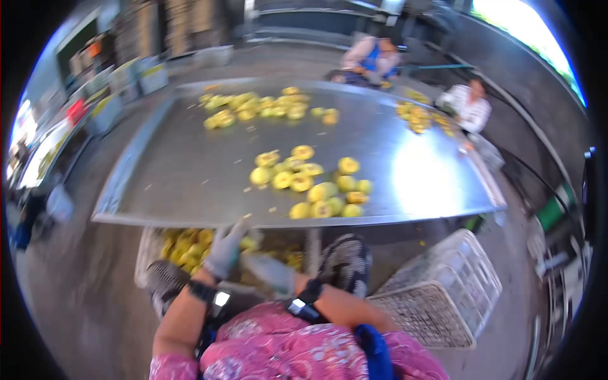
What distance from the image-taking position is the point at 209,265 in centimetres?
34.8

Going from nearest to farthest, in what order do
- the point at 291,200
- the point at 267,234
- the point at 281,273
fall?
the point at 281,273 → the point at 291,200 → the point at 267,234

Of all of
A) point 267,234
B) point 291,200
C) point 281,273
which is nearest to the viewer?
point 281,273

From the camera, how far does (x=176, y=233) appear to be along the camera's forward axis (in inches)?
28.26

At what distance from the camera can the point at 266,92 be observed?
3.676 feet

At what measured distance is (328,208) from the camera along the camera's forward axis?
583 millimetres

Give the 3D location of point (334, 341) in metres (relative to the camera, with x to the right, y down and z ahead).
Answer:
(0.048, 0.216, 0.229)

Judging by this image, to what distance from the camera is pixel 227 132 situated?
806 millimetres

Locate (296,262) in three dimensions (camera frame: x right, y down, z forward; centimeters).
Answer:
(-2.7, 30.8, 88.4)

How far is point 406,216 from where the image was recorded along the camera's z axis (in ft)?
2.181

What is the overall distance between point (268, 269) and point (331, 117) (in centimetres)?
82.9

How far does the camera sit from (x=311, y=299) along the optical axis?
0.346 m

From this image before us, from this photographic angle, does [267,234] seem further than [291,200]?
Yes

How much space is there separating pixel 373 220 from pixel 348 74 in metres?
1.204

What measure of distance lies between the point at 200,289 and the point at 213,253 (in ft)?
0.265

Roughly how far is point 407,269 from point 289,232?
58.1 cm

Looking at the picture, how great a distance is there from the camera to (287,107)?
904 millimetres

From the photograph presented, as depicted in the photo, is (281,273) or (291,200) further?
(291,200)

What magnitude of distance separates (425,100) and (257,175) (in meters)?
1.787

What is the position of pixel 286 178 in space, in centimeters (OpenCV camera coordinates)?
(-4.9, -5.8, 62.1)

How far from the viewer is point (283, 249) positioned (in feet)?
2.947

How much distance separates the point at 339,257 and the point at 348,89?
5.146 ft
